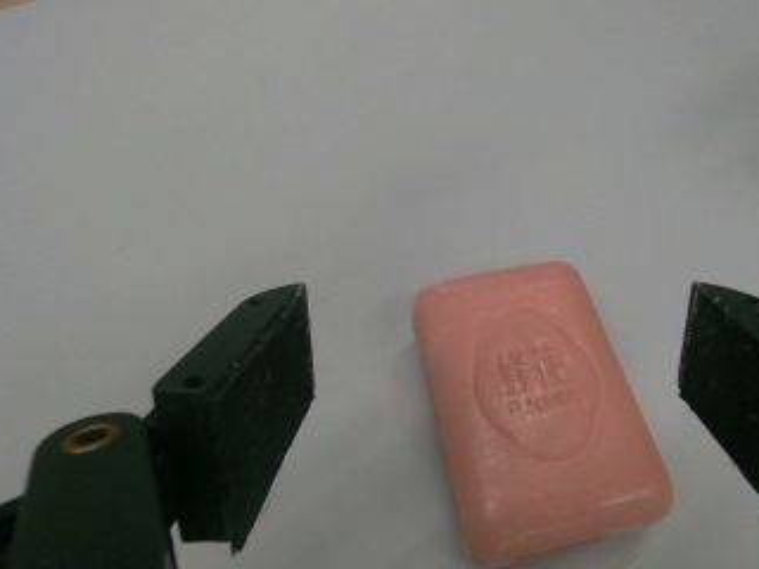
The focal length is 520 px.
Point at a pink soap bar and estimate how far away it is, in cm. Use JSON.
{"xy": [560, 482], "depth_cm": 12.2}
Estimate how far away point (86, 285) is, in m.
0.18
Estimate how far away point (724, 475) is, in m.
0.15
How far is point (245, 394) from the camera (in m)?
0.07
